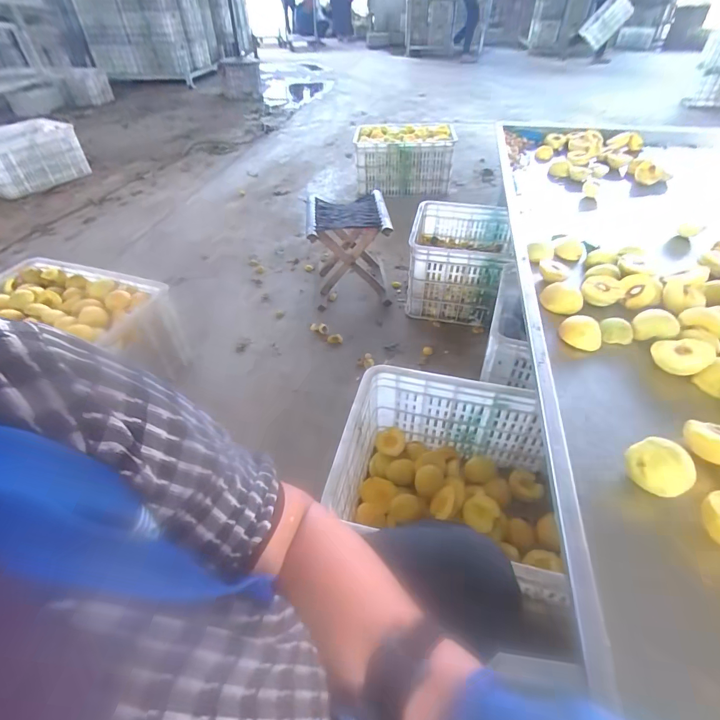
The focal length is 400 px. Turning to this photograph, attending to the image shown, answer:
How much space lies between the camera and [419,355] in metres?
1.327

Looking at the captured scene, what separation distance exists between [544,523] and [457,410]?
0.306 meters

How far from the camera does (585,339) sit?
0.672m

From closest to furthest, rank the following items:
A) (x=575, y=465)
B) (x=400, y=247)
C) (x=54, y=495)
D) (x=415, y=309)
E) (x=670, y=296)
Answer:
1. (x=54, y=495)
2. (x=575, y=465)
3. (x=670, y=296)
4. (x=415, y=309)
5. (x=400, y=247)

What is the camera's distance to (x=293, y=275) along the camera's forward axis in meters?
1.628

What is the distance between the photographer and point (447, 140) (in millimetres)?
2105

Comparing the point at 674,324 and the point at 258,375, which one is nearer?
the point at 674,324

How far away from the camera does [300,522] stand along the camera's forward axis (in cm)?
33.6

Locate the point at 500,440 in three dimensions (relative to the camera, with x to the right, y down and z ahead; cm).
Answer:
(32.1, 18.3, 90.1)

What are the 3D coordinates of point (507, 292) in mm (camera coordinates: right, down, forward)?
(456, -209, 1221)

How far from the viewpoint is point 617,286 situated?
0.769m

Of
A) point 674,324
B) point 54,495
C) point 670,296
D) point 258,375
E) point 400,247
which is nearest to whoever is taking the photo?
point 54,495

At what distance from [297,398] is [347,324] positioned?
0.390m

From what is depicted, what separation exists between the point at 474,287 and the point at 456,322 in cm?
15.2

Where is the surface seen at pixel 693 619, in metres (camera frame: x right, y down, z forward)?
(0.363, 0.282, 0.431)

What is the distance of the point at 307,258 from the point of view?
5.863 ft

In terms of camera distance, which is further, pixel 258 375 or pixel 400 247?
pixel 400 247

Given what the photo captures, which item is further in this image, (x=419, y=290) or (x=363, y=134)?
(x=363, y=134)

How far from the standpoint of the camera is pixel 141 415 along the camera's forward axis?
0.674 feet

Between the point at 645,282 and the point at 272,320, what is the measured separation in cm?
112.2

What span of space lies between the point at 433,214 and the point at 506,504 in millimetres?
1065

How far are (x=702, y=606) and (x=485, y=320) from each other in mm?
1021

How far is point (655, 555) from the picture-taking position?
1.539ft
